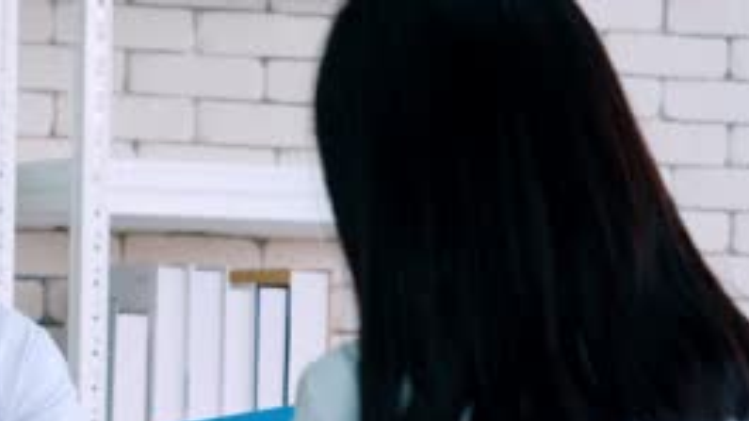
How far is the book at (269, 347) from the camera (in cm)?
329.5
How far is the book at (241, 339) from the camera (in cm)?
328.7
